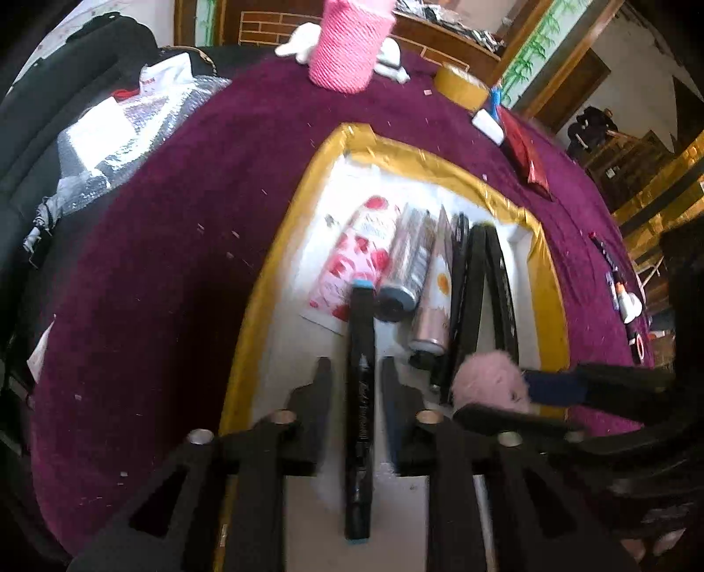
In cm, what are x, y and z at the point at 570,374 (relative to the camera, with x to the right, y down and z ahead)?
(11.1, 3.9, 10.0)

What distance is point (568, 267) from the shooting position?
0.26 metres

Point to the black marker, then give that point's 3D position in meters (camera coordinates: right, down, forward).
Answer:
(361, 395), at (0.004, 0.047, 0.122)

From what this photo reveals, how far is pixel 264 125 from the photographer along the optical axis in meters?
0.20

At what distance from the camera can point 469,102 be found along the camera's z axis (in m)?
0.35

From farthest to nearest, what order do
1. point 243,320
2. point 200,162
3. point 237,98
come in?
point 237,98 > point 200,162 > point 243,320

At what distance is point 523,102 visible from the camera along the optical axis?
86.1cm

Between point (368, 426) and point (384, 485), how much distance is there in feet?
0.14

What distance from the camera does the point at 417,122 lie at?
0.894 feet

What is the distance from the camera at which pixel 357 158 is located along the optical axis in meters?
0.17

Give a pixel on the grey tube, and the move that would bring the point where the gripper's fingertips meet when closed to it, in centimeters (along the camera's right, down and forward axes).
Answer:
[406, 269], offset (3.2, -5.1, 2.5)

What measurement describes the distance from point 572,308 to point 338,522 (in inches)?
12.13

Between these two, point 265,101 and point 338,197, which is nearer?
point 338,197

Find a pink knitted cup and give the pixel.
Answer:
[347, 49]

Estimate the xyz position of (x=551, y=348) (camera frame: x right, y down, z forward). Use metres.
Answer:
(0.143, 0.037, 0.153)

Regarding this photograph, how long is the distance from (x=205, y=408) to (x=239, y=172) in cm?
16.1

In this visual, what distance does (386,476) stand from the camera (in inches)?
4.89

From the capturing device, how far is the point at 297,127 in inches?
8.25

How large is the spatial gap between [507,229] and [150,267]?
0.902 ft

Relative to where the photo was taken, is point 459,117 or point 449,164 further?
point 459,117

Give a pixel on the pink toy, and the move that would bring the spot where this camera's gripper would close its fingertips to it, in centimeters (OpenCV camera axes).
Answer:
(489, 383), offset (5.6, 0.0, -3.4)
